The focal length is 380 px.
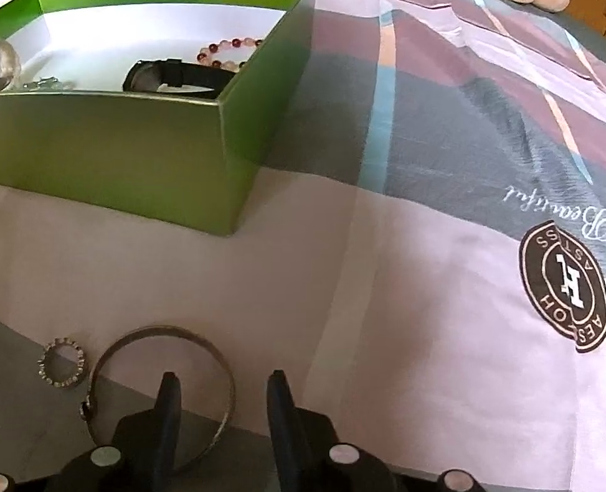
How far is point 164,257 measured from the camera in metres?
0.16

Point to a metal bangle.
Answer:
(233,387)

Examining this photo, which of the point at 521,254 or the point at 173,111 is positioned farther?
the point at 521,254

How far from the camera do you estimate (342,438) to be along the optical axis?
128 mm

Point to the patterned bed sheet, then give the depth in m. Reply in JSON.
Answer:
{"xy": [481, 316], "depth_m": 0.166}

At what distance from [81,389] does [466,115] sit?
11.83 inches

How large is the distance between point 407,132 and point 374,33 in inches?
6.60

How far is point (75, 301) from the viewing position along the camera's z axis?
0.473ft

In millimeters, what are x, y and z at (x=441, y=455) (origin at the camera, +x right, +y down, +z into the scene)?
(58, 79, 128)

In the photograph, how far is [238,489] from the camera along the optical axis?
11.2 centimetres

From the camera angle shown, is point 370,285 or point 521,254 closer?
point 370,285

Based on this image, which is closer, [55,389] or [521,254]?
[55,389]

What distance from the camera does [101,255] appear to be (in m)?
0.16

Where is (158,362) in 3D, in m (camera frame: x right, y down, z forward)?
(-0.055, 0.045, 0.135)

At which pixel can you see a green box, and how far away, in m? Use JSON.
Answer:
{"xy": [83, 155], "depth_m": 0.145}

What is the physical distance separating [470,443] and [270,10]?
307mm

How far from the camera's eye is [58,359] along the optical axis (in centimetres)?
12.8

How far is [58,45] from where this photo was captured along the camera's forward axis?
289mm

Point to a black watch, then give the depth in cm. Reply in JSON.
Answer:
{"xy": [169, 74], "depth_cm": 22.1}

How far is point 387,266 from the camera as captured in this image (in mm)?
175

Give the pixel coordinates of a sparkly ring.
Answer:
[63,363]

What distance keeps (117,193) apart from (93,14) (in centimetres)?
24.4
